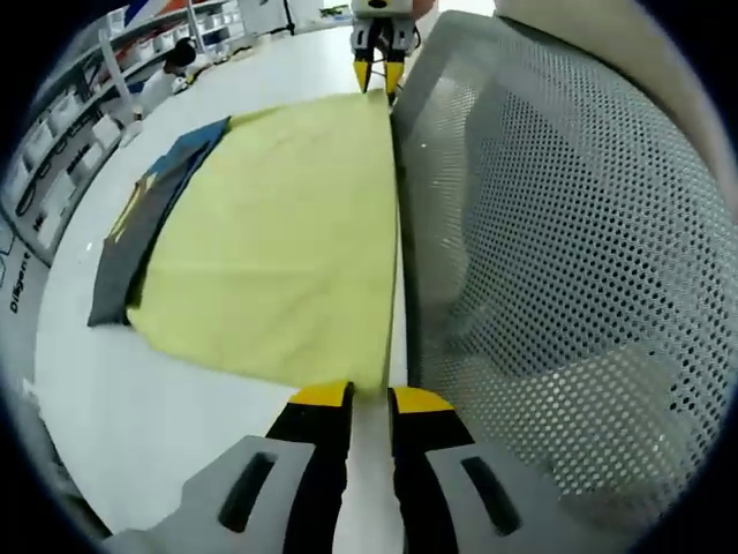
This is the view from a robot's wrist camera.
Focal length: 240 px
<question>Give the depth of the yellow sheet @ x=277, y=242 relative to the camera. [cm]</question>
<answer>around 17.7 cm</answer>
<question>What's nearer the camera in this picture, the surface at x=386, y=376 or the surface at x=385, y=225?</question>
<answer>the surface at x=386, y=376</answer>
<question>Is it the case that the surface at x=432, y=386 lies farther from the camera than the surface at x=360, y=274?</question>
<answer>nope</answer>
